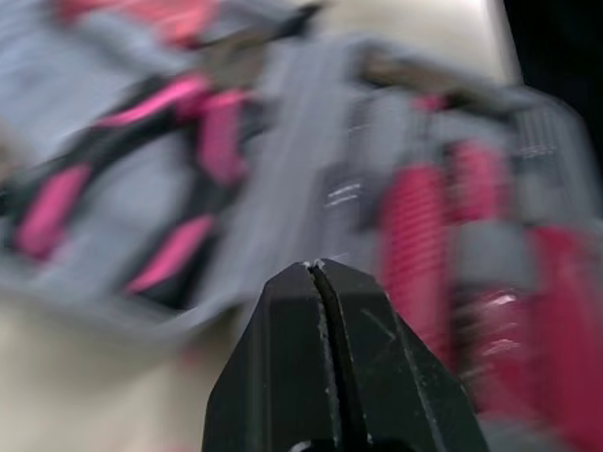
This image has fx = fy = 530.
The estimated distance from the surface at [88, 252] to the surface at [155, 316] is 31 millimetres.
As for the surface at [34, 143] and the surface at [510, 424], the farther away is the surface at [34, 143].
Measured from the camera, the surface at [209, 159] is 170 millimetres away.
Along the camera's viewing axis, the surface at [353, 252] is 168 millimetres out.
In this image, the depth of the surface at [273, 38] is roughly 235 millimetres.
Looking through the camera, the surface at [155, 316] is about 126 millimetres away.
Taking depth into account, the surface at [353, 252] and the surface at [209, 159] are 55 millimetres apart.
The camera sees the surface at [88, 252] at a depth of 141 millimetres.
